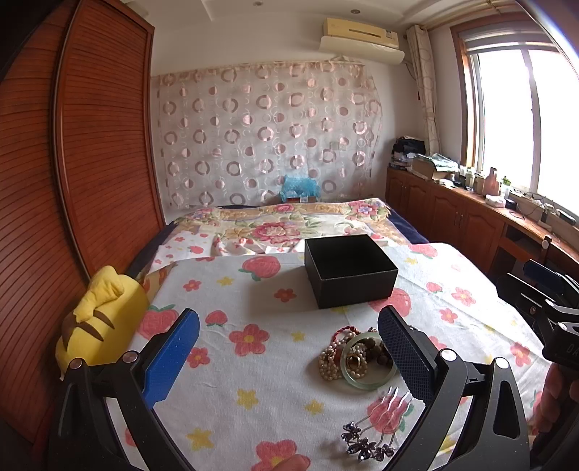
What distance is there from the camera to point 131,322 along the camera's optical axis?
47.7cm

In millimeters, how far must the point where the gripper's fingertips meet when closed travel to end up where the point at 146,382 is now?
92

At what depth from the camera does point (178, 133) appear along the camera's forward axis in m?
1.780

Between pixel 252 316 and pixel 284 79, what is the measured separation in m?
2.153

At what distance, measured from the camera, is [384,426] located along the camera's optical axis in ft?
0.522

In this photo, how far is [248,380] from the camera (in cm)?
22.4

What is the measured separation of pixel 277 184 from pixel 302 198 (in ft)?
1.044

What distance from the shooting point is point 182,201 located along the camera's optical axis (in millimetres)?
2107

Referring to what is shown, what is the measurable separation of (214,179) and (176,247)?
1.302 meters

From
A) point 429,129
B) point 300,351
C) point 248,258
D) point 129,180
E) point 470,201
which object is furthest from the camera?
point 429,129

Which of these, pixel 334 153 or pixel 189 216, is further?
pixel 334 153

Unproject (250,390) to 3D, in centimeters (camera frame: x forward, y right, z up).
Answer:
(21.3, -4.4, -16.3)

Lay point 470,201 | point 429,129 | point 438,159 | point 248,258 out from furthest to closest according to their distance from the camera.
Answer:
point 429,129, point 438,159, point 470,201, point 248,258

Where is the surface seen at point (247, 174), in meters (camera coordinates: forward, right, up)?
(2.072, -0.403, 0.707)

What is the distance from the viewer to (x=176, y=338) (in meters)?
0.081

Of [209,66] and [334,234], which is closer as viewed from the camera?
[334,234]

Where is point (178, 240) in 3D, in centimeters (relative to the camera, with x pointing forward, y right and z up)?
(104.2, -56.3, 3.3)

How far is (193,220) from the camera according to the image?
129.0cm

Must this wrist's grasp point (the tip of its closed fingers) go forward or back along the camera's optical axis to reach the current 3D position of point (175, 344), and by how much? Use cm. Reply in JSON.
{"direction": "back", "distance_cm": 5.1}

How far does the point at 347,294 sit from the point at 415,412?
0.655ft

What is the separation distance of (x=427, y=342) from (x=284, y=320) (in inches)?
10.23

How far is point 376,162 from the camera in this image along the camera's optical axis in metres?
2.116

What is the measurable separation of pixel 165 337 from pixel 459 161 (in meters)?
2.292

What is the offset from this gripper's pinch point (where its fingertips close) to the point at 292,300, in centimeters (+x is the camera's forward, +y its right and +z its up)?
(21.8, 0.7, -5.2)

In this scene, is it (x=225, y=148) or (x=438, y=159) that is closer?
(x=438, y=159)

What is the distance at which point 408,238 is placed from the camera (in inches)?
44.16

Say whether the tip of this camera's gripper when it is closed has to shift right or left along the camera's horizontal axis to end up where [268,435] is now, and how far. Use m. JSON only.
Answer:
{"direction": "left", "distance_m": 0.020}
